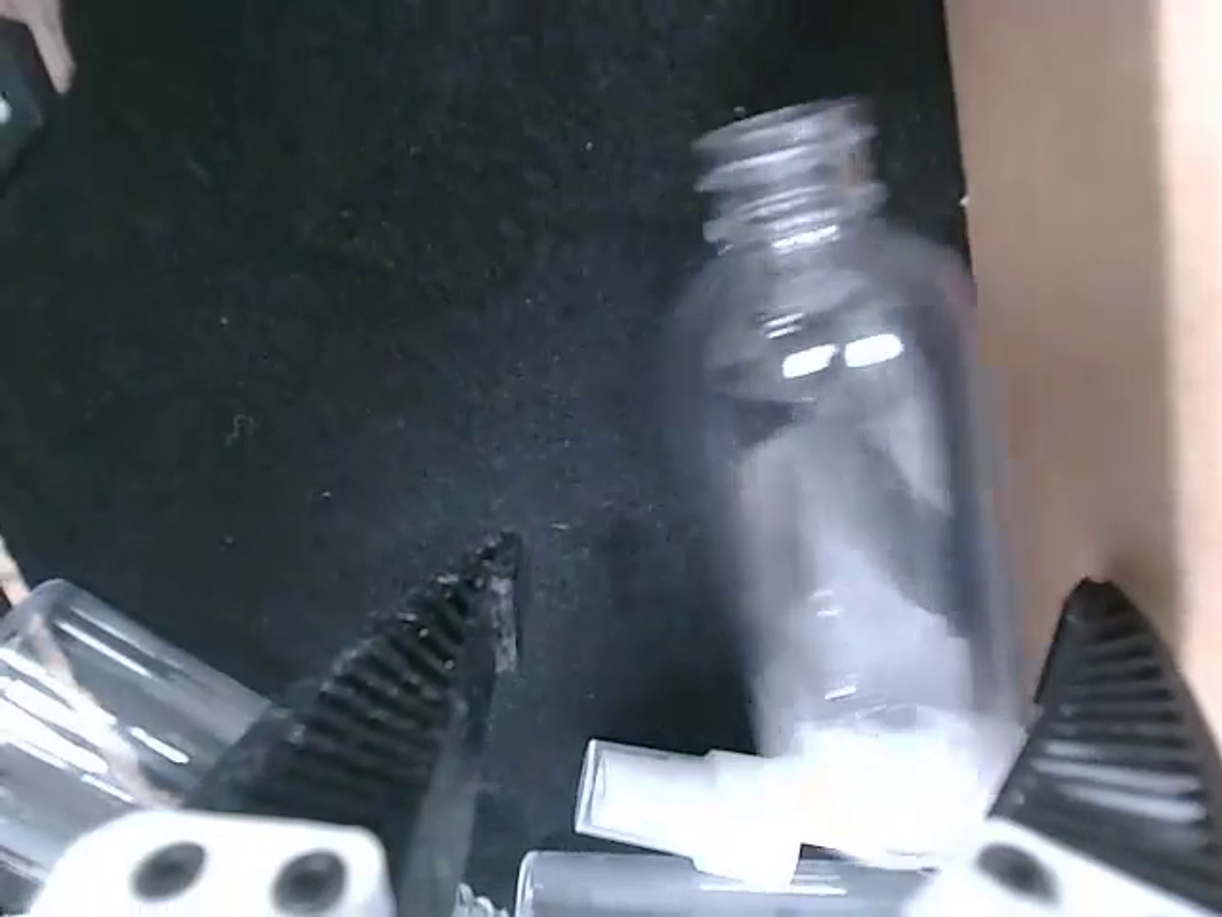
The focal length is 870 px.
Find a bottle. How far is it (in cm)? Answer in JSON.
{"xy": [760, 352], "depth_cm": 13.6}
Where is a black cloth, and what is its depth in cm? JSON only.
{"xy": [346, 262], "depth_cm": 13.3}
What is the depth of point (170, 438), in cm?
14.5
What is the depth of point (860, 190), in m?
0.13
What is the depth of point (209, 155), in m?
0.13
